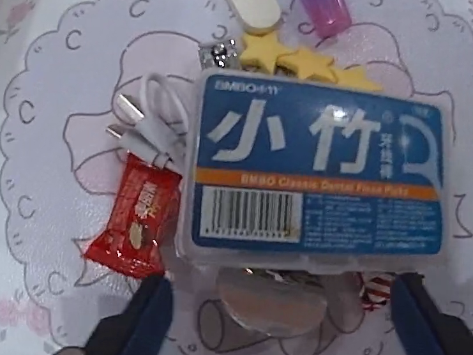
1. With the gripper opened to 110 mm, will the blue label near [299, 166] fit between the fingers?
Yes
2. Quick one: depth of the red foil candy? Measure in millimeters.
The camera is 127 mm from the red foil candy.
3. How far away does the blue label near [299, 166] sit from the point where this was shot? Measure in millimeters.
The camera is 105 mm from the blue label near [299, 166].
